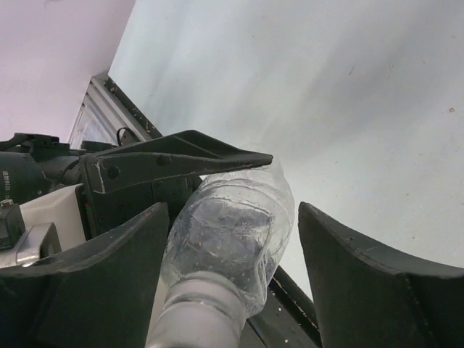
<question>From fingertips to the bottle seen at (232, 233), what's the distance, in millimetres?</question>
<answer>19 mm</answer>
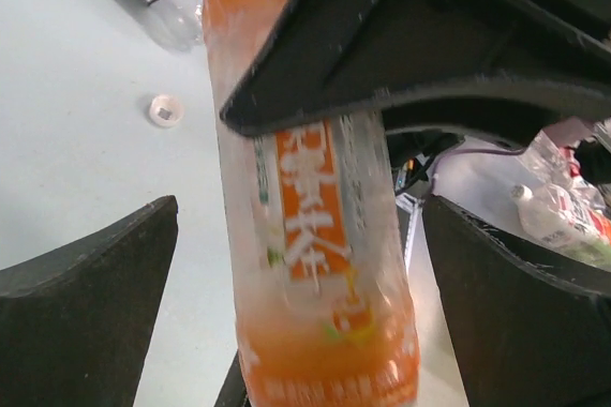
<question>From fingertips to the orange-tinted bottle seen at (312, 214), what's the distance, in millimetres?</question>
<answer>14 mm</answer>
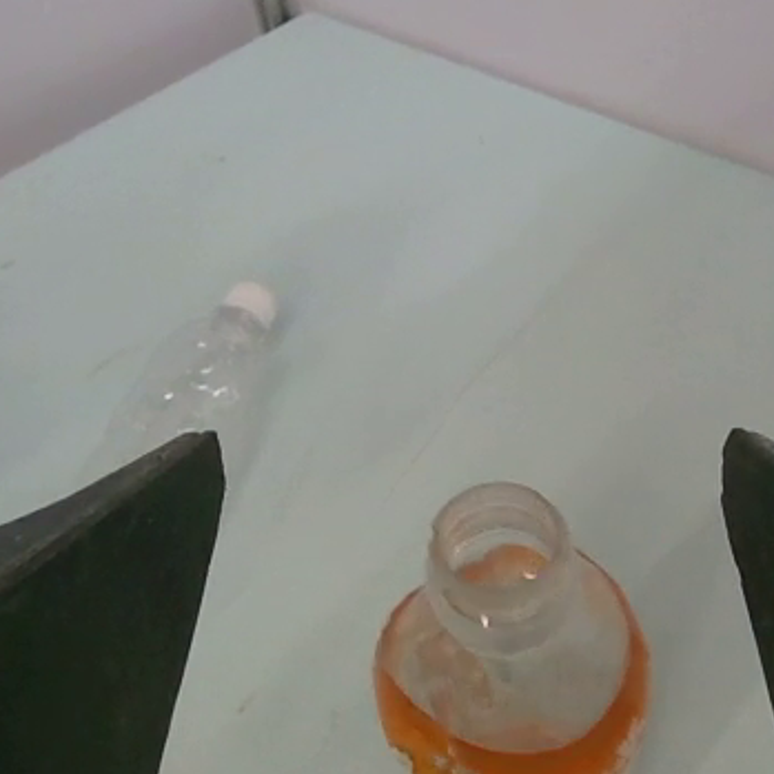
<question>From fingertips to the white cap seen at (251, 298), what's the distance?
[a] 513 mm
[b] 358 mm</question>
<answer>[b]</answer>
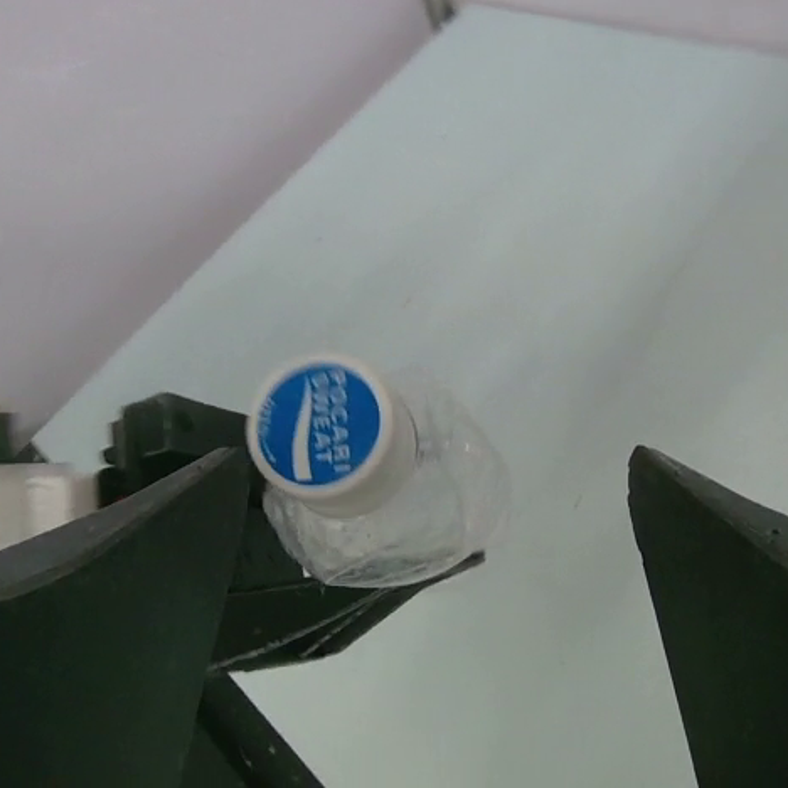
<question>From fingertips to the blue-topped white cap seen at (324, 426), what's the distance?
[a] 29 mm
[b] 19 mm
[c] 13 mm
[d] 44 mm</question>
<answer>[a]</answer>
